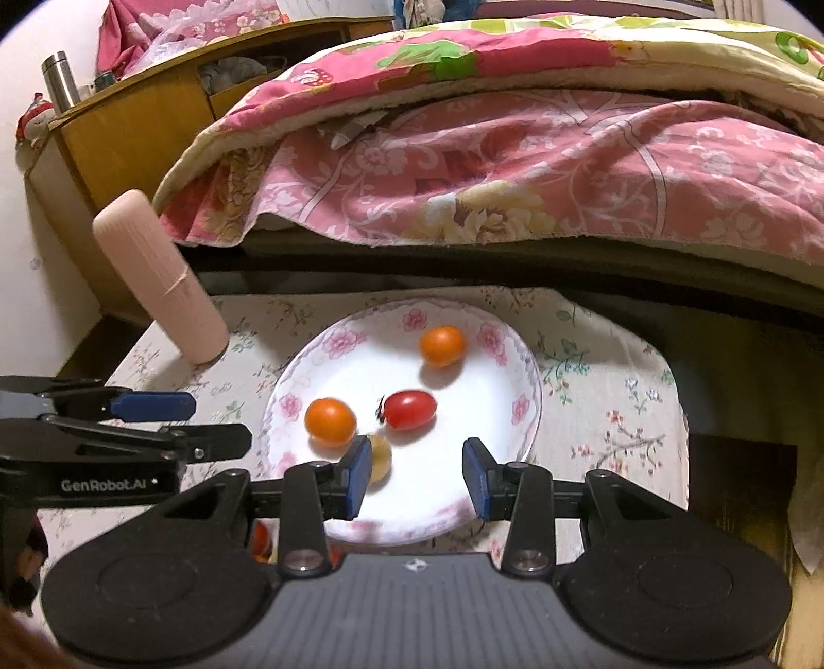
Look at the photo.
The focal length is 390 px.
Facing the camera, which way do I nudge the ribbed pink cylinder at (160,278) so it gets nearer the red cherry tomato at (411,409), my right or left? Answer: Left.
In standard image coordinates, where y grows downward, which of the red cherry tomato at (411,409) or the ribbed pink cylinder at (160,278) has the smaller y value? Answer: The ribbed pink cylinder.
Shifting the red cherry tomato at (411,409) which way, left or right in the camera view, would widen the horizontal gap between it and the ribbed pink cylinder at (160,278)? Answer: Right.
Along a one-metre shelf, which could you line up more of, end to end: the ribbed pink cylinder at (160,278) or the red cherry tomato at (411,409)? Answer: The red cherry tomato.
